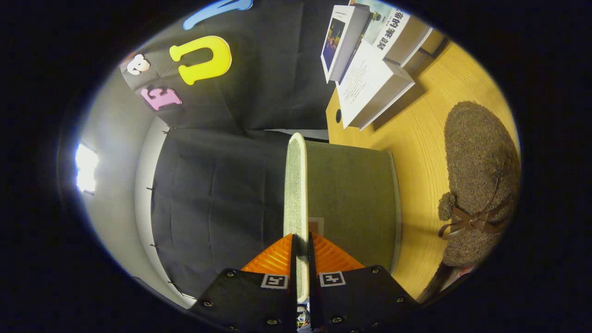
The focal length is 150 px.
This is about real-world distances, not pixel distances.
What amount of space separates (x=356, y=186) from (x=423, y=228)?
0.420ft

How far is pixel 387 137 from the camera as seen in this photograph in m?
0.249

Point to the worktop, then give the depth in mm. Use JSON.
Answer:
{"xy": [416, 138], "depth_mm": 173}

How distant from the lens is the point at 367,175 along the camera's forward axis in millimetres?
208

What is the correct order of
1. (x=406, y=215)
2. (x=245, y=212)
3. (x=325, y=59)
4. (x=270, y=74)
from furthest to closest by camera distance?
(x=245, y=212) > (x=270, y=74) > (x=325, y=59) > (x=406, y=215)

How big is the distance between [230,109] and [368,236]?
3.172 ft

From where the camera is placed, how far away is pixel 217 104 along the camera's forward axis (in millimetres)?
720

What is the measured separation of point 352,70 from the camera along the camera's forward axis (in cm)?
20.6

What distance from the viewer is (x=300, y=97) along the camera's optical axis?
65.3 centimetres

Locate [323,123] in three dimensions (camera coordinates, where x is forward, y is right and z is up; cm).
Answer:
(85.7, 13.6, 33.8)

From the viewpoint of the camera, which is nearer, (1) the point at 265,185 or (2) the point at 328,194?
(2) the point at 328,194

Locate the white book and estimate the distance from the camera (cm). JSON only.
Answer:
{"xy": [365, 83], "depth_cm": 17.4}

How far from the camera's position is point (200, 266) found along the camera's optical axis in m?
0.699

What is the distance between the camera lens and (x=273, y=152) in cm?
94.5

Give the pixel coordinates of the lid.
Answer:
(296, 185)

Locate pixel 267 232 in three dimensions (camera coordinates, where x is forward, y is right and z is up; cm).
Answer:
(81.5, -19.8, -40.4)

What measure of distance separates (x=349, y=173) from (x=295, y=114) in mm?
714

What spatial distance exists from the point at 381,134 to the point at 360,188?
0.515 ft

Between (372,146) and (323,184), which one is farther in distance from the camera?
(372,146)

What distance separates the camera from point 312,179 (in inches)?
7.37
